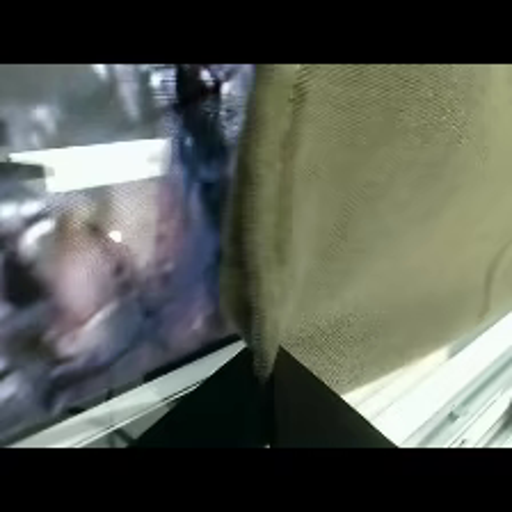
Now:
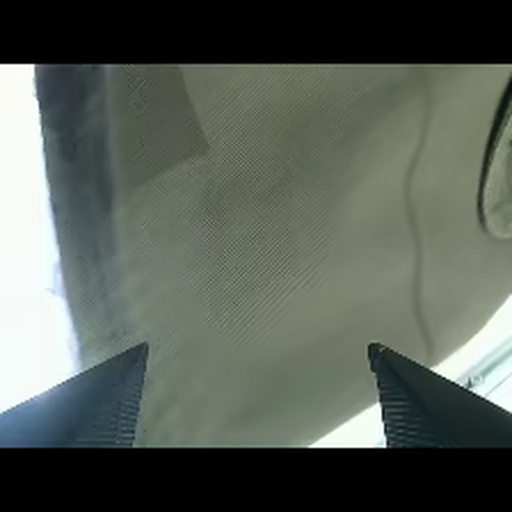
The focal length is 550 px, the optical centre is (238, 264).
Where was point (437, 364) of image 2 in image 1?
[458, 384]
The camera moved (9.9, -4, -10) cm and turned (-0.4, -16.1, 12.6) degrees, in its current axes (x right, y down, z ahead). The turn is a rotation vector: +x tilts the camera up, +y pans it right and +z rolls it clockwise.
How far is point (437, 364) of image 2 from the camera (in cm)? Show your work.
Same point in image 1: (458, 384)
Lens distortion: small
Corrected for the turn = (458, 384) rotated by (0.4, 16.1, -12.6) degrees = (691, 322)
Shift in x = 691 - 437 = 254 px
Pixels from centre = 691 - 238 = 453 px
Depth = (focal length × move right - pixels from centre × move ahead) / shift = (550 × 9.9 - 453 × (-10)) / 254 = (5445 - (-4530)) / 254 = 9975 / 254 = 39.3 cm
